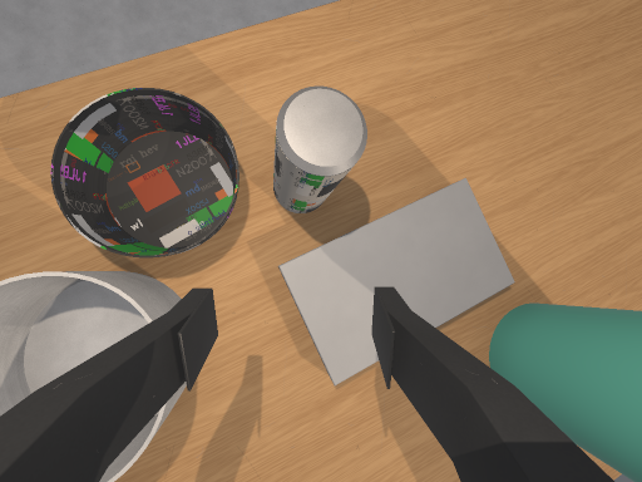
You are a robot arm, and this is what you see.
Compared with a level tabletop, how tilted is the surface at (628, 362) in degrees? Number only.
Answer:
87
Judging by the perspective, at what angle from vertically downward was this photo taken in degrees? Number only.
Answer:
11
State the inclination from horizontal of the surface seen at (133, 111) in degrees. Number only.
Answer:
81
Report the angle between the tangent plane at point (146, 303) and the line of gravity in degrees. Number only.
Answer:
1
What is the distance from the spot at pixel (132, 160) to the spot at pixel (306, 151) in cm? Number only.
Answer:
19.6
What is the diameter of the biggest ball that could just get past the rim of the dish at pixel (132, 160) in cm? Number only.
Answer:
12.6
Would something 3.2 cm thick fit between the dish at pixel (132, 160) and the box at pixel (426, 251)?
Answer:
yes
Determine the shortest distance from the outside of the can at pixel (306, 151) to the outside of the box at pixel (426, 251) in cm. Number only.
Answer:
3.4
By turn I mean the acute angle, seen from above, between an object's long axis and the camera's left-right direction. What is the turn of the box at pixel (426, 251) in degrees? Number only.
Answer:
25
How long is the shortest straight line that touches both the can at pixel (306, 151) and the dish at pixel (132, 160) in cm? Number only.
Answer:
2.7
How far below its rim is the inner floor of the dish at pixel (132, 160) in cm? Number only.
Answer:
5.3
